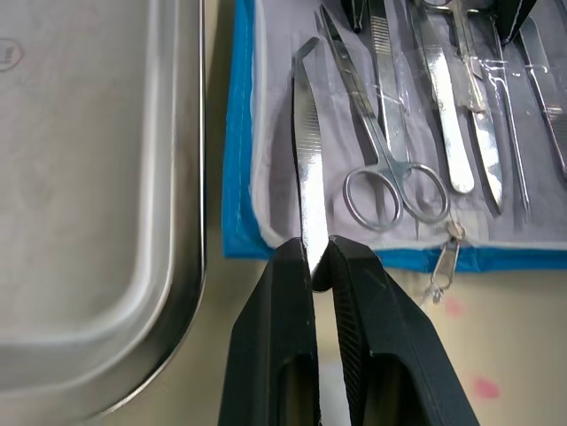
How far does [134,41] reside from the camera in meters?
0.170

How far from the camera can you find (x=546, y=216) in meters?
0.145

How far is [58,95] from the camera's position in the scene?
16.1 centimetres

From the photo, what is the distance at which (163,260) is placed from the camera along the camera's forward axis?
0.131m

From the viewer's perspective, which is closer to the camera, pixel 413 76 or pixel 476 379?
pixel 476 379

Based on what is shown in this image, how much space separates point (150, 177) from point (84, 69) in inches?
2.81

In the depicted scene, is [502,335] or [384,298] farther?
[502,335]

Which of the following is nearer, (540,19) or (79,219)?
(79,219)

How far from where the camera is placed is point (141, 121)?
154 mm

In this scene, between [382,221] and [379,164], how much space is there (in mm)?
23

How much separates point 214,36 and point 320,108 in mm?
71

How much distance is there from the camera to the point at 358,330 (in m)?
0.065

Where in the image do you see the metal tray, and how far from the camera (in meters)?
(98, 177), 0.148 meters

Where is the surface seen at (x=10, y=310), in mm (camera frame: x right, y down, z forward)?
(-106, 38, 132)

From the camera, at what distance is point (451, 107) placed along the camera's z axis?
0.502 ft

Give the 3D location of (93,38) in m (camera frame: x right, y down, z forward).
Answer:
(-0.096, -0.086, 0.171)

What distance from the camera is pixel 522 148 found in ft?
0.507

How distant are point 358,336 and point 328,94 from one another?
4.23 inches
